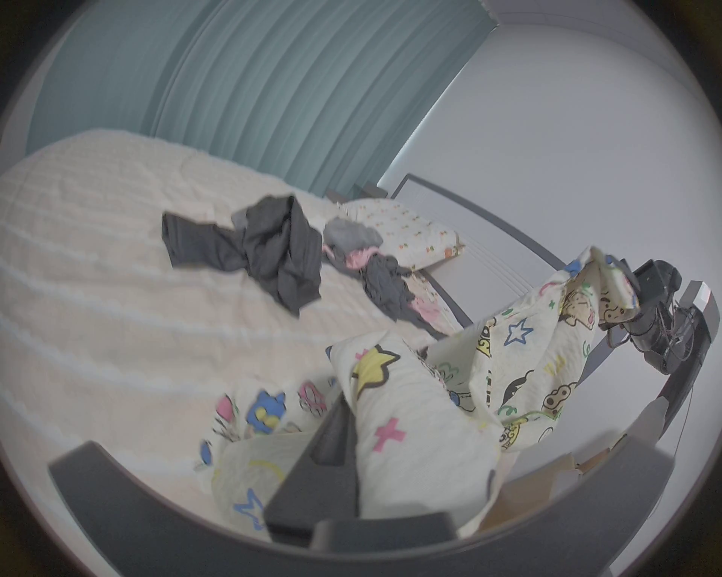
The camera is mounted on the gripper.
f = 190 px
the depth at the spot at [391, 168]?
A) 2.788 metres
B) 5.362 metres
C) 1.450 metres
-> C
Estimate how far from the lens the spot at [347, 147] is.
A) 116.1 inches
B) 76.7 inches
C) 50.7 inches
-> C
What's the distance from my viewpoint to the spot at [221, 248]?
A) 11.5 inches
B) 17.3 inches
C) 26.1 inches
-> A
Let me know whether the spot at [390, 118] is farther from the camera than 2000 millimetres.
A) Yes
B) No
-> B
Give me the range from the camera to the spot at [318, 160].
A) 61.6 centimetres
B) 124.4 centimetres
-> B
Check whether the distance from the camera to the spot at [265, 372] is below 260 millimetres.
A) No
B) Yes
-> B
